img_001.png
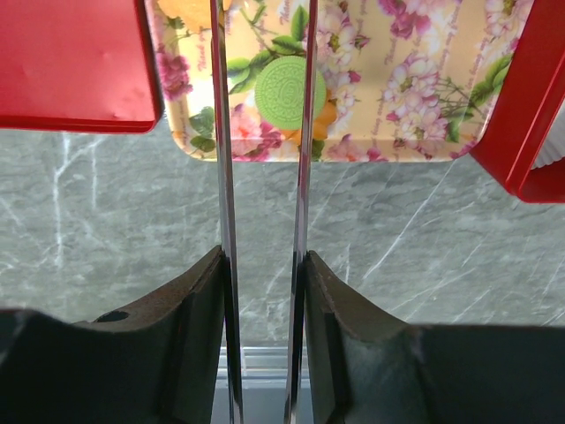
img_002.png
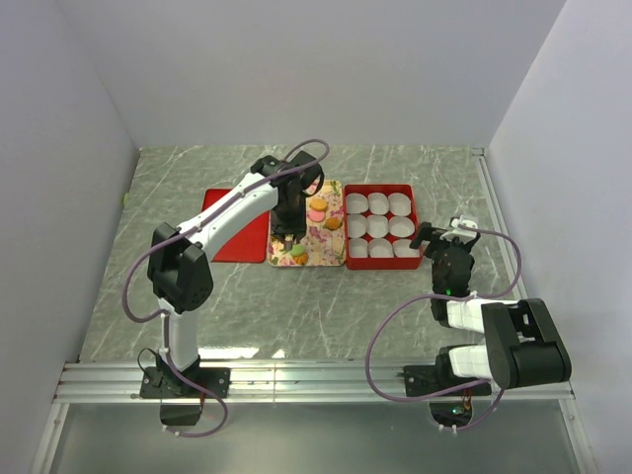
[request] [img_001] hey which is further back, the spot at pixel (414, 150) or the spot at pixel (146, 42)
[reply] That would be the spot at pixel (414, 150).
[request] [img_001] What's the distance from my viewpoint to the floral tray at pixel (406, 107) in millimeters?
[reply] 236 millimetres.
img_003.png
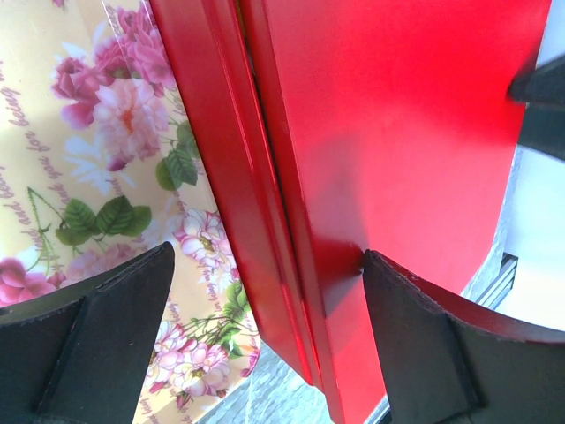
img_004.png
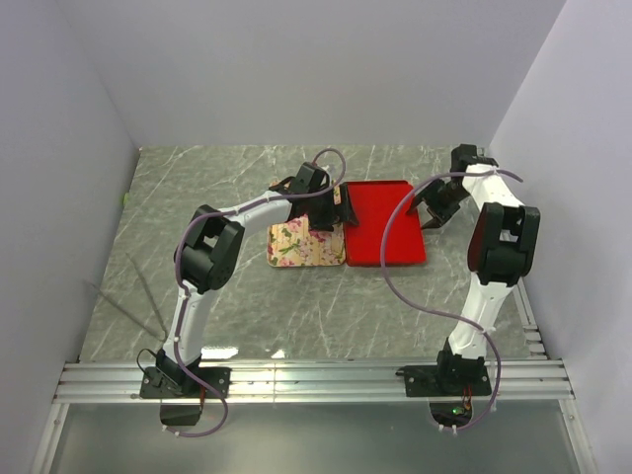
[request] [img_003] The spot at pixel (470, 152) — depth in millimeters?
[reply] Roughly 189 millimetres from the viewpoint.
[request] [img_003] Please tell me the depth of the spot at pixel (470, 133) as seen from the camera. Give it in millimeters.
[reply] The depth is 182 millimetres.
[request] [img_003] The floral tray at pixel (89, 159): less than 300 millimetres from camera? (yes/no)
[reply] Yes.
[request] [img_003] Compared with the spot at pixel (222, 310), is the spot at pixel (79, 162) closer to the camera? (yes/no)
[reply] Yes.
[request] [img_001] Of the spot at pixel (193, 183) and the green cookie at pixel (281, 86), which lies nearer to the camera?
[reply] The green cookie at pixel (281, 86) is nearer the lens.
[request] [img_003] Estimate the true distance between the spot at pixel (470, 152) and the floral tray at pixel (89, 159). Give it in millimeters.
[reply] I get 188 millimetres.
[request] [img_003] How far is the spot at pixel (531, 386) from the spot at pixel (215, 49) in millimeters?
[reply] Best guess: 110 millimetres.
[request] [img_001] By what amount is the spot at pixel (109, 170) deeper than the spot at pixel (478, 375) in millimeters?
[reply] 236 millimetres.
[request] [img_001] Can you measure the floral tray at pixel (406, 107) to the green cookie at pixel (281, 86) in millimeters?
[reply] It comes to 90 millimetres.
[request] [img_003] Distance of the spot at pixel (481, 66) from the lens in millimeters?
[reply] 167 millimetres or so.
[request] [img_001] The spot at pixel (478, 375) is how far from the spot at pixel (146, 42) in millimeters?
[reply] Best guess: 240 millimetres.
